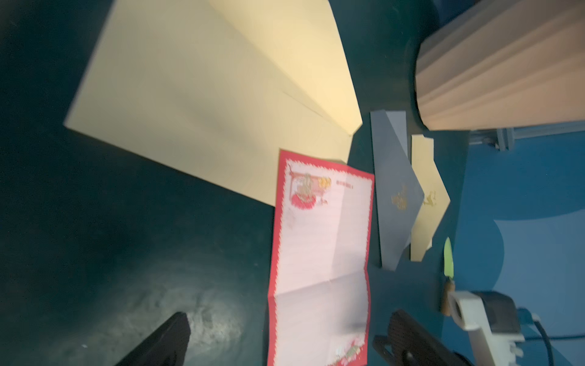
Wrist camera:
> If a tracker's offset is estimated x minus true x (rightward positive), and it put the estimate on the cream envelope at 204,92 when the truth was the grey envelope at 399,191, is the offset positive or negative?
negative
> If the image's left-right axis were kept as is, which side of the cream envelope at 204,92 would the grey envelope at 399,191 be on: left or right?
right
